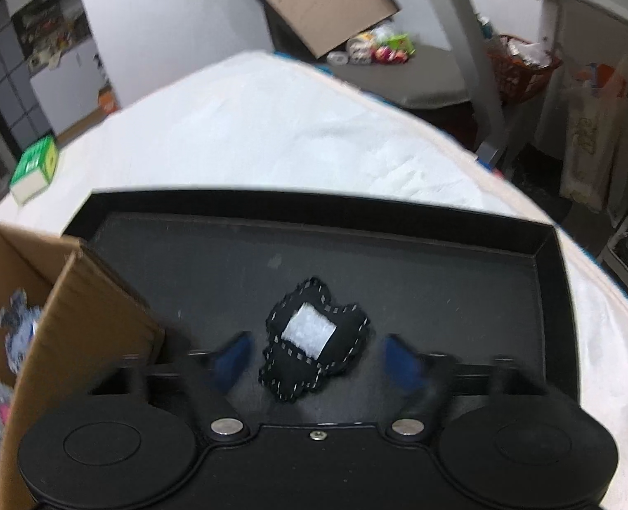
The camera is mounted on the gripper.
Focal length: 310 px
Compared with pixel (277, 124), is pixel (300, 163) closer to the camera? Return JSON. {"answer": true}
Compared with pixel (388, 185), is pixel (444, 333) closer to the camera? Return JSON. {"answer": true}
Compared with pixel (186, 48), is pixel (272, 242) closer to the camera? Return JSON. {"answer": true}
